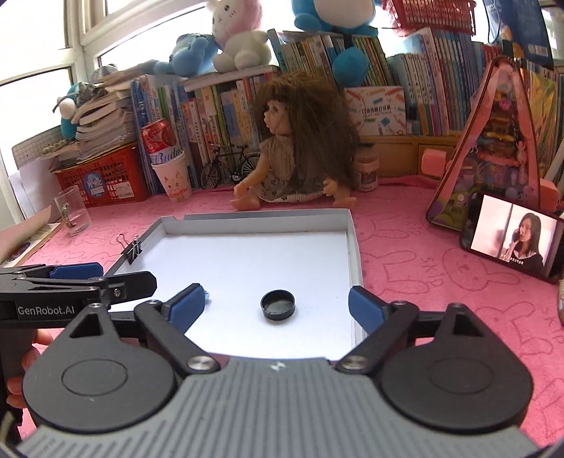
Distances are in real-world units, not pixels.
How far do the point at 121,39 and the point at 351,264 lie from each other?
0.957 m

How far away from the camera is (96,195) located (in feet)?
2.061

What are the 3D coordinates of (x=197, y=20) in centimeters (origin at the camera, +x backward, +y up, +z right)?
(-55.6, 58.5, -23.4)

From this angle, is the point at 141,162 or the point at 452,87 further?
the point at 141,162

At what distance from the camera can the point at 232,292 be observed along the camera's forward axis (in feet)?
0.925

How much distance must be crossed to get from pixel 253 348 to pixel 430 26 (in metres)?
0.621

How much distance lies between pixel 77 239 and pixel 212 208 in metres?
0.335

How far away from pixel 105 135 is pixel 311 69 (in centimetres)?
50.8

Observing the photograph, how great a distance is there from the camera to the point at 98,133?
0.517 m

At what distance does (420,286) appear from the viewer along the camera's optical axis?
0.247 meters

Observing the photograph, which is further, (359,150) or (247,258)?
(359,150)

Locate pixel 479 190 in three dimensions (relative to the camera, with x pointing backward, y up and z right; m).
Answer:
(-0.264, 0.044, 0.257)

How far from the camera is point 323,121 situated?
0.360m

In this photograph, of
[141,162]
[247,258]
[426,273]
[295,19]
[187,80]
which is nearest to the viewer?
[426,273]

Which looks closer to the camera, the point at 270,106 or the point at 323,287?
the point at 323,287

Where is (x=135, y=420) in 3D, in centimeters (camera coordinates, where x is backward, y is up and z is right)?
(-3.4, -3.7, -2.7)

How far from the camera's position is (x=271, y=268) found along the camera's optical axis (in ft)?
1.014

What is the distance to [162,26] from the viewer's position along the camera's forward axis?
57.8 cm

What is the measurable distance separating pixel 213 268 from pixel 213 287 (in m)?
0.035

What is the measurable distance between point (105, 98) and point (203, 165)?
309mm

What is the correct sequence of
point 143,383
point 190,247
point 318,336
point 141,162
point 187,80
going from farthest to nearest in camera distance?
point 141,162 > point 187,80 > point 190,247 > point 318,336 > point 143,383

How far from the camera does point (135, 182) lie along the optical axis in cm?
57.6

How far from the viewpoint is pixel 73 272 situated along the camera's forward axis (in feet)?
0.619
